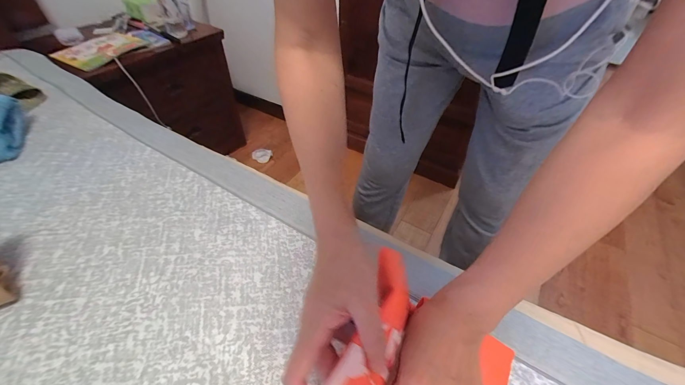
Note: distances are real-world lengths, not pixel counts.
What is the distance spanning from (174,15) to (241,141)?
0.585 metres

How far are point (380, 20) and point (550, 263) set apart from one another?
0.493 metres

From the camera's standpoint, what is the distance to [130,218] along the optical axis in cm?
45.9

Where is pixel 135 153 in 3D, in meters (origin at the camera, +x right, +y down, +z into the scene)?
(-0.394, -0.075, 0.568)

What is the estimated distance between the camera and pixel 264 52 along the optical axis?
4.571ft

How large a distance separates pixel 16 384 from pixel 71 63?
955mm

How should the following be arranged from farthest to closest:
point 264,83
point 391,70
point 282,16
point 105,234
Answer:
point 264,83
point 391,70
point 105,234
point 282,16

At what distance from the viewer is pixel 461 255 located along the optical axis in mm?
777

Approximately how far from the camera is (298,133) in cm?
31.7

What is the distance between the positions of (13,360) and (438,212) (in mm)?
1175

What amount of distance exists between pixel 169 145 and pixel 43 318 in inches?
13.28

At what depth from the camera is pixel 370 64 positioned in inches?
23.50

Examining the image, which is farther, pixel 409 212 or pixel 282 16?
pixel 409 212

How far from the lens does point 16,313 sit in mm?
358

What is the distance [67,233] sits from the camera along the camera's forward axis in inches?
17.30

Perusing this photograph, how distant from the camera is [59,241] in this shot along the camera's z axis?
431 mm

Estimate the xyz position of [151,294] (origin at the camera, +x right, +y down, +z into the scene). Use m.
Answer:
(-0.238, 0.128, 0.373)

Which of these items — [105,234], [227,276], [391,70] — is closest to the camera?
[227,276]

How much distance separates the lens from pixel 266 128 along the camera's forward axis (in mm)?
1582

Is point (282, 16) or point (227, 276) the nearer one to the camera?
point (282, 16)

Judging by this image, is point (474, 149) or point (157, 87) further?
point (157, 87)

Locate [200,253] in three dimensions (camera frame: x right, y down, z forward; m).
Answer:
(-0.200, 0.085, 0.418)

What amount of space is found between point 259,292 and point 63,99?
0.727 metres
